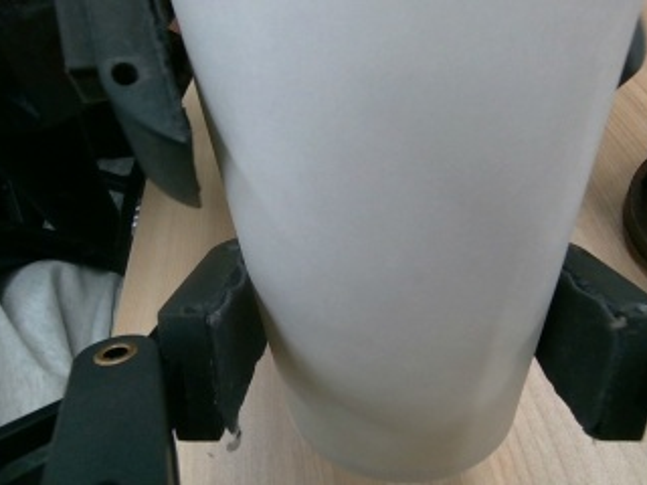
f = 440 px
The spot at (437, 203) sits 2.1 in from the camera.
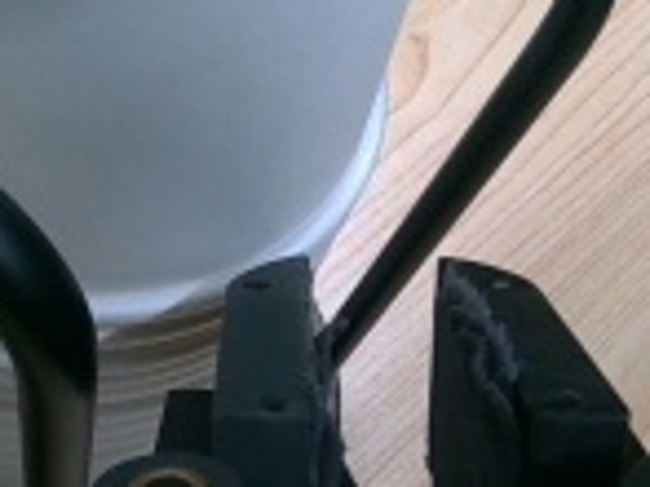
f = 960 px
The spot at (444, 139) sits 10.2 in from the camera.
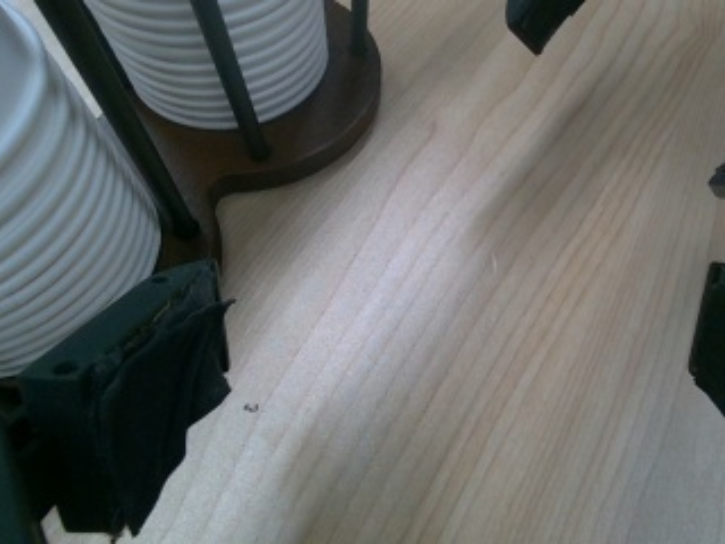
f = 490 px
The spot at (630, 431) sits 5.5 in from the camera.
